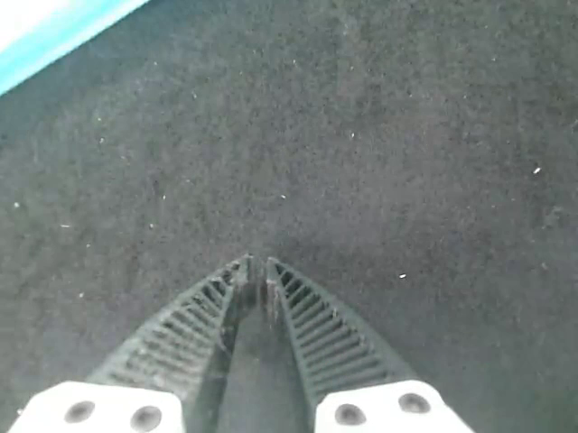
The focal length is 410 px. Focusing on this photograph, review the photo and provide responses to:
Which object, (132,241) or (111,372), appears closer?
(111,372)

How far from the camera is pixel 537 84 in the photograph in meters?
0.149

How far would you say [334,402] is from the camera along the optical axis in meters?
0.079

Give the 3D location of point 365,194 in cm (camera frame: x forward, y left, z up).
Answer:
(14.0, -2.8, 0.6)

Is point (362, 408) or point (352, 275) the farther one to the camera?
point (352, 275)

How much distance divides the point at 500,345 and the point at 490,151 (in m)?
0.067

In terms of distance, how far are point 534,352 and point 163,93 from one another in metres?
0.155

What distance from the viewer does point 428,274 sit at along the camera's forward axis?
133mm

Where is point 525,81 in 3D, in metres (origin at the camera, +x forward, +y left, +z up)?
(0.150, -0.088, 0.048)

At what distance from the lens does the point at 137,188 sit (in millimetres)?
155

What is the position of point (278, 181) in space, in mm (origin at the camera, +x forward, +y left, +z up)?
(149, 2, 11)

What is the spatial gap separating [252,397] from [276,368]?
0.013 m

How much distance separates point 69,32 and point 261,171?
8.9cm

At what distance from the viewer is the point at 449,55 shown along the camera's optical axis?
15.2 centimetres

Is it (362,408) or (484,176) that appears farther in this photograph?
(484,176)

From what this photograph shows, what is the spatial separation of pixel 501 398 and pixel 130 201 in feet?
0.471

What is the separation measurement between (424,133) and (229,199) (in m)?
0.075

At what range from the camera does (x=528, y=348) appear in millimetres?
130

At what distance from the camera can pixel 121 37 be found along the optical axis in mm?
155

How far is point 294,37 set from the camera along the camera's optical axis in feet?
0.485

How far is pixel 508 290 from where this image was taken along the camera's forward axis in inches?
5.19
